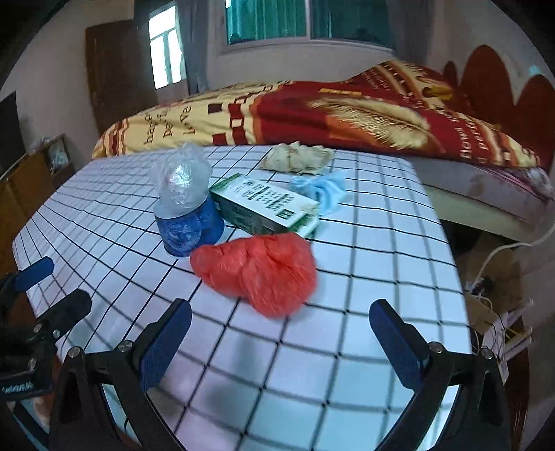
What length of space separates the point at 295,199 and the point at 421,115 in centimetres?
46.0

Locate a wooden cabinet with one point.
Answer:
(24, 180)

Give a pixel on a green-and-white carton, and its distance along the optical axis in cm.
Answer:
(267, 208), 21.2 cm

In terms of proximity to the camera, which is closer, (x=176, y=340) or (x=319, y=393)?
(x=176, y=340)

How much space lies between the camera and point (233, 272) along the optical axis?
15.5 cm

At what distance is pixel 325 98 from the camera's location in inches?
17.84

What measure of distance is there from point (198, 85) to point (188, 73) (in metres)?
0.19

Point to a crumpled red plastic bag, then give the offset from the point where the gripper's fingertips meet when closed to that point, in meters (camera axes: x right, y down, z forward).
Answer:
(260, 270), offset (-0.014, -0.014, 0.021)

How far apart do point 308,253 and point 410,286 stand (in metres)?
0.11

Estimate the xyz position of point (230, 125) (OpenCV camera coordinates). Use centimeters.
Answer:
(-12.2, -28.8, 47.3)

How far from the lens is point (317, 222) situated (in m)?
0.23

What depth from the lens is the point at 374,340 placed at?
141 mm

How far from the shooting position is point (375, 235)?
225mm

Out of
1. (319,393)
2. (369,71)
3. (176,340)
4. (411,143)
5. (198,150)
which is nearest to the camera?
(176,340)

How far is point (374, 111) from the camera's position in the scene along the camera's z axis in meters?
0.40

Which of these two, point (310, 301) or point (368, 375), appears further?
point (310, 301)

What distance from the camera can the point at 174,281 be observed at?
0.648 feet

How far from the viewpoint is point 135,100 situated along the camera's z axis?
5.617 feet

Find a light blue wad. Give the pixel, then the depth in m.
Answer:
(322, 187), 0.258 m

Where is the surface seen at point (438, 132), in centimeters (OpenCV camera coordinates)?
(38.0, -25.7, 35.3)
